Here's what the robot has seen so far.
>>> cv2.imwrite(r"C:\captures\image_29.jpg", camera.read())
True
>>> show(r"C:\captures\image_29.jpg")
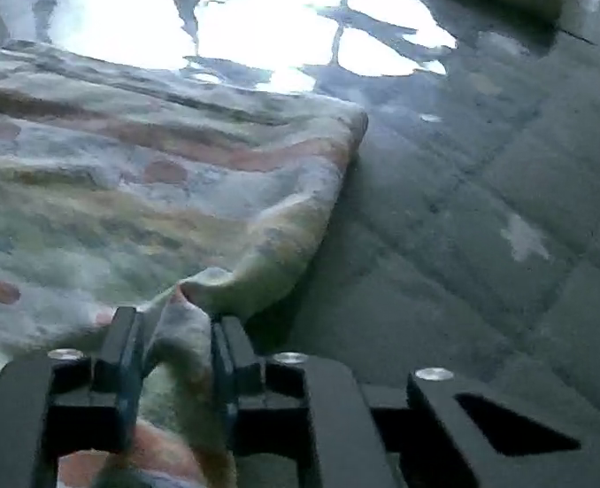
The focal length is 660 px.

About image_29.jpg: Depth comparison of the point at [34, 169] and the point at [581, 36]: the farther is the point at [581, 36].
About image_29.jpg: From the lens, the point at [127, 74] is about 0.242m away.
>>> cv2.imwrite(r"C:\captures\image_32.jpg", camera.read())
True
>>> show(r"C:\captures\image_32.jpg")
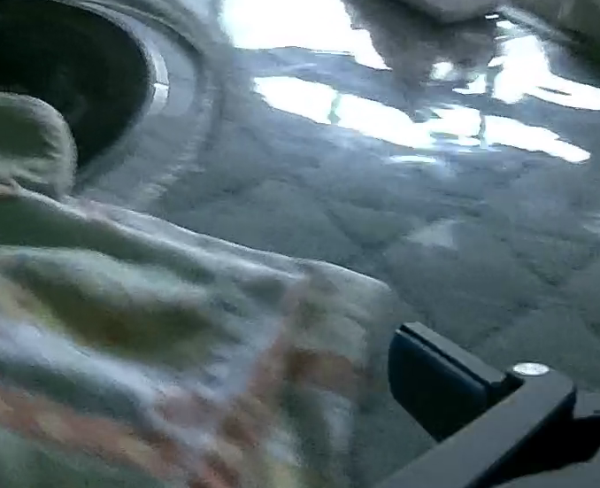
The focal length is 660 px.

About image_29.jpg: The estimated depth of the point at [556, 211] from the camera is 0.244m.
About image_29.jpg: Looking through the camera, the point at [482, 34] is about 0.349m away.
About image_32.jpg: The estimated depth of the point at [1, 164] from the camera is 0.234m.
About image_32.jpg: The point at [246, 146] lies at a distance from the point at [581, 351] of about 0.162m.
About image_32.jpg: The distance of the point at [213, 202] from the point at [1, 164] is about 0.084m.
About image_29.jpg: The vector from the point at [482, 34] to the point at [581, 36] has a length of 0.082m.
